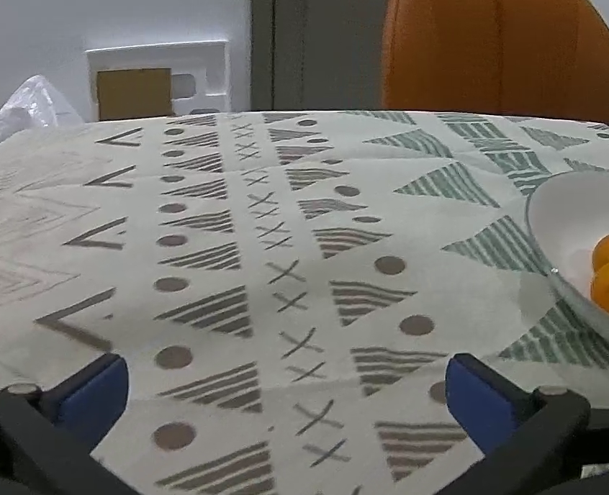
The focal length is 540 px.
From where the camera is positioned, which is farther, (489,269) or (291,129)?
(291,129)

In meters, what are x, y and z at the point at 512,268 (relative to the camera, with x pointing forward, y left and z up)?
(0.315, -0.129, -0.013)

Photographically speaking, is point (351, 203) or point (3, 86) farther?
point (3, 86)

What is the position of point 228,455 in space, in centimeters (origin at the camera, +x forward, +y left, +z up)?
(20.8, 3.1, -8.6)

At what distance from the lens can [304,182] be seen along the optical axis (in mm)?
396

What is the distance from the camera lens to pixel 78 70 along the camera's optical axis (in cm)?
156.2

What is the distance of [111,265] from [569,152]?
1.375ft

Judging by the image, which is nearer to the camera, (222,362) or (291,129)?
(222,362)

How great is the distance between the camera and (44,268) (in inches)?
11.75

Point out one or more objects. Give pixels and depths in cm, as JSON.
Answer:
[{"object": "patterned tablecloth", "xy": [223, 257], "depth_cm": 30.9}]

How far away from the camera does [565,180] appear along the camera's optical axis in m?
0.34

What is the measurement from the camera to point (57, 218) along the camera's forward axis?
1.143 ft

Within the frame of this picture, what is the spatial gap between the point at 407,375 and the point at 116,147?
1.090 feet

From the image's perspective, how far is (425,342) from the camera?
266mm

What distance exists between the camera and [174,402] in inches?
8.98

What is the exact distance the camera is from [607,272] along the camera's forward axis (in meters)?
0.26

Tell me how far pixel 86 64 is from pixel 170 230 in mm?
1486
